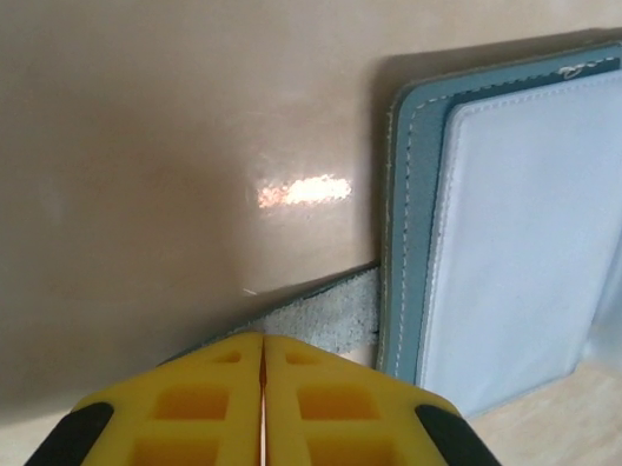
### How much farther forward along the gripper's pointing direction is the card holder @ (510, 243) than the fingertips? Tell me briefly.
Roughly 1.9 cm.

### Give the horizontal offset in the image from the fingertips to the card holder @ (510, 243). Tell me briefly.
Estimate: 5.6 cm to the right.

